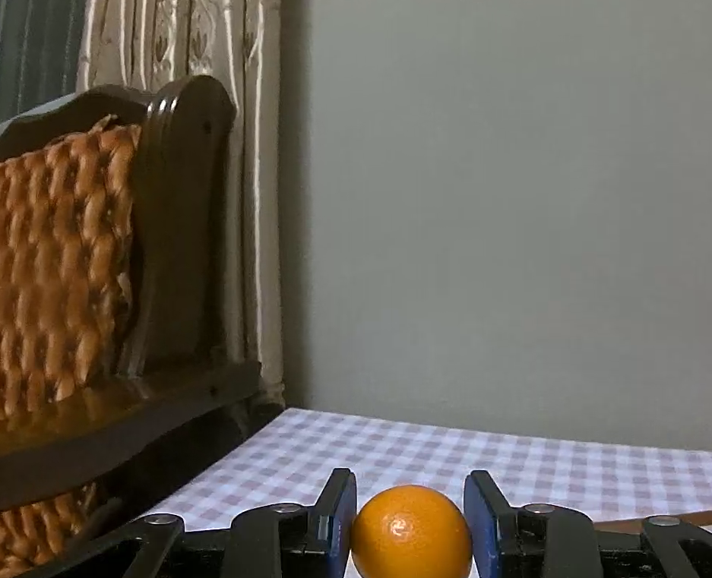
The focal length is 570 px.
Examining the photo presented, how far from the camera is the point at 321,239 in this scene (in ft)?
2.29

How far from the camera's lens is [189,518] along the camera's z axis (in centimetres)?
40.5

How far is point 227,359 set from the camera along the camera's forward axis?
62.8 centimetres

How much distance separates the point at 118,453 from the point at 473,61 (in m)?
0.54

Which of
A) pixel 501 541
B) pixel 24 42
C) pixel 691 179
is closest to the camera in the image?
pixel 501 541

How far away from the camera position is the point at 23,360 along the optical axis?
0.59 m

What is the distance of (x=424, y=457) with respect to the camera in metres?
0.52

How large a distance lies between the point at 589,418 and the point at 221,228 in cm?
48.0

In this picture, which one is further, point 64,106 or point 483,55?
point 64,106

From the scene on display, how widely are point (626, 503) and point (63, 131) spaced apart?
0.81 meters

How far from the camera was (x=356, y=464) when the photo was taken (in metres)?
0.51

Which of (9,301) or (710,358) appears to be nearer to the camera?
(710,358)

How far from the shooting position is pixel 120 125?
0.64m

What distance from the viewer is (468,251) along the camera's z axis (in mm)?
626

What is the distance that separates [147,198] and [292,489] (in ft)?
1.11

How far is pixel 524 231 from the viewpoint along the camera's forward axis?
598 millimetres

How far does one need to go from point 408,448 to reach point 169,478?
24.7 cm

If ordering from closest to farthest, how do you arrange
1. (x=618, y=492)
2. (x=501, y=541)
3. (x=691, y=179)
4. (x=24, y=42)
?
(x=501, y=541), (x=618, y=492), (x=691, y=179), (x=24, y=42)

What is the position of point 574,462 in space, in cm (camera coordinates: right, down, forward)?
(20.8, 16.5, 49.6)

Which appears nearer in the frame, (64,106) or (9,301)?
(9,301)

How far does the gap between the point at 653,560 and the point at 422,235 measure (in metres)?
0.58

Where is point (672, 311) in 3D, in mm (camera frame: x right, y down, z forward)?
(336, 19, 538)

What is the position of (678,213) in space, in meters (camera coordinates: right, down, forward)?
(0.336, -0.087, 0.527)
